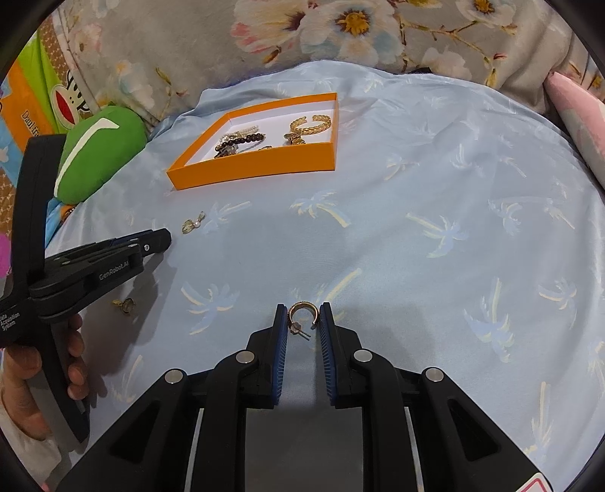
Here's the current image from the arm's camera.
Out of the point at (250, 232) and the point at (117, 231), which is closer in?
point at (250, 232)
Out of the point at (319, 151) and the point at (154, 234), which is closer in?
point at (154, 234)
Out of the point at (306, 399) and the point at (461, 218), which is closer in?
point at (306, 399)
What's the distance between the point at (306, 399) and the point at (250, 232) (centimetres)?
13
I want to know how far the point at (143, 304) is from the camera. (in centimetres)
16
